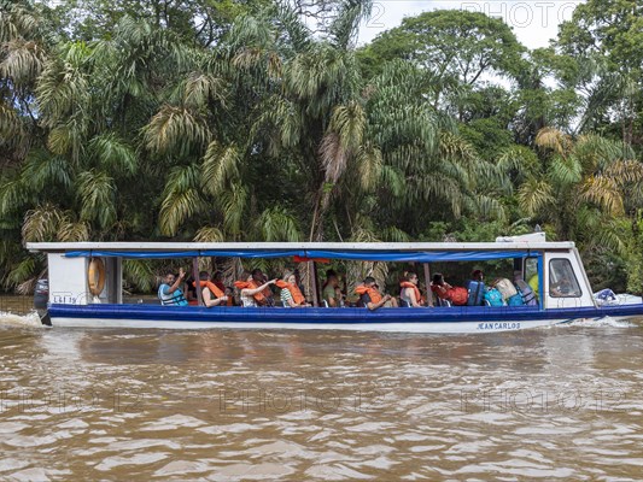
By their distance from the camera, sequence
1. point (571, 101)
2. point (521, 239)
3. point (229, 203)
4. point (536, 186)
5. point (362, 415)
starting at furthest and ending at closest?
point (571, 101) > point (536, 186) > point (229, 203) > point (521, 239) > point (362, 415)

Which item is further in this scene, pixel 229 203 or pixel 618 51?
pixel 618 51

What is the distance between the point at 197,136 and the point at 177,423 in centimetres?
1261

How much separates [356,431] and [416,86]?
575 inches

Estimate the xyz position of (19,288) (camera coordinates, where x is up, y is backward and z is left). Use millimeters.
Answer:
(-1208, -19341, 7643)

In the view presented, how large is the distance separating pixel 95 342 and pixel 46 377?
2.93 m

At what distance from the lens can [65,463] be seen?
19.5 feet

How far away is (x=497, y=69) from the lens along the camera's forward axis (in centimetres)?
2944

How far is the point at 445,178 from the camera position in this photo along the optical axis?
64.9 feet

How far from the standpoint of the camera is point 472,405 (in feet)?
25.4

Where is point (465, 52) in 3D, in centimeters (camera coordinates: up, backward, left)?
(735, -2931, -559)

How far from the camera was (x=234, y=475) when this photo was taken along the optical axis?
5.66m

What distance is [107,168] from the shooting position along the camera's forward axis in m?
19.1

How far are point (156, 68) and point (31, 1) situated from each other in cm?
578

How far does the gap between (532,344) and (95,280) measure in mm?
7877

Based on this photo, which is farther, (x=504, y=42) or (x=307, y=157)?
(x=504, y=42)

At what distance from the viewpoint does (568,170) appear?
2123 centimetres

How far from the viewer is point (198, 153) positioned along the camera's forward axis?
19385 millimetres

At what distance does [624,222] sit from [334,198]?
898 cm

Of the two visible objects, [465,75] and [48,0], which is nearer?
[48,0]

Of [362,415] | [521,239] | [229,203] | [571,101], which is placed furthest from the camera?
[571,101]

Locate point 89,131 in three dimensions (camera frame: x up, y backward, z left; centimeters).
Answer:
(287, -2001, 608)

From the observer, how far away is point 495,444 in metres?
6.38
